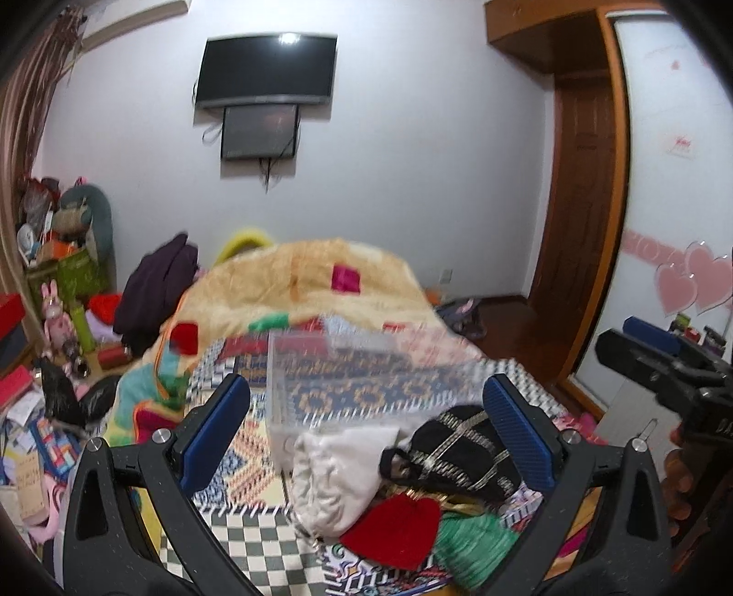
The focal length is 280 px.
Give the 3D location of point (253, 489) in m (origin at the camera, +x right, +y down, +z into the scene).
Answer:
(-0.107, 0.182, 0.204)

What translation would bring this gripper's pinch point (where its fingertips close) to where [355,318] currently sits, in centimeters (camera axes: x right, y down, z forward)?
(-2.6, 1.8, 52.9)

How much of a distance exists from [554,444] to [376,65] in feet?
5.857

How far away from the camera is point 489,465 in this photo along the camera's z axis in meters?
0.182

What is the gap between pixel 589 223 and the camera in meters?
1.466

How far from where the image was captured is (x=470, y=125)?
4.950 feet

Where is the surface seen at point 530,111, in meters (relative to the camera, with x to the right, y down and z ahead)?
(1.265, -1.430, 1.561)

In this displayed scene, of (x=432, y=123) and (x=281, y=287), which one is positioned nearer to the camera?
(x=281, y=287)

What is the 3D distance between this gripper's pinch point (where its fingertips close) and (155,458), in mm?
99

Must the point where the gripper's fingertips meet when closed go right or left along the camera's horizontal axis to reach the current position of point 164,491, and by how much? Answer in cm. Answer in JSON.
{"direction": "left", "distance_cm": 4.8}

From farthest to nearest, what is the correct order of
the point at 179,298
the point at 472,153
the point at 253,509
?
the point at 472,153
the point at 179,298
the point at 253,509

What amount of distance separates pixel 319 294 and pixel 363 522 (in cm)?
60.1

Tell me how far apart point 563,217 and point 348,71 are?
1797mm

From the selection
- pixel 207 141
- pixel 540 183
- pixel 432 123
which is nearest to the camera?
pixel 207 141

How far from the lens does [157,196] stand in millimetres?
1167

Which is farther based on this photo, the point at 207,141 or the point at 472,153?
the point at 472,153

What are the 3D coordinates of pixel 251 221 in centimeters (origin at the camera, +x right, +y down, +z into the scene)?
(-62.8, -40.7, 141.1)

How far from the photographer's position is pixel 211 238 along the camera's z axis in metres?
1.373

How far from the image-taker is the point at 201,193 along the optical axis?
1.256 meters

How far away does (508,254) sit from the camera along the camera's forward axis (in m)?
2.014

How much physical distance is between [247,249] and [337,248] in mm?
828

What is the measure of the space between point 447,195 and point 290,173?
97.3cm

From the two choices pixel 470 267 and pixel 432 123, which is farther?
pixel 470 267

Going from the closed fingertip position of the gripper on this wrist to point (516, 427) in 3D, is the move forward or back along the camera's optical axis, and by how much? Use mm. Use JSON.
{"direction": "back", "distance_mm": 51}

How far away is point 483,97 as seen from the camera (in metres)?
1.443

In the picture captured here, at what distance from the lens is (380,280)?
83.8cm

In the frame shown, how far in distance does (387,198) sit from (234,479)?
1.579m
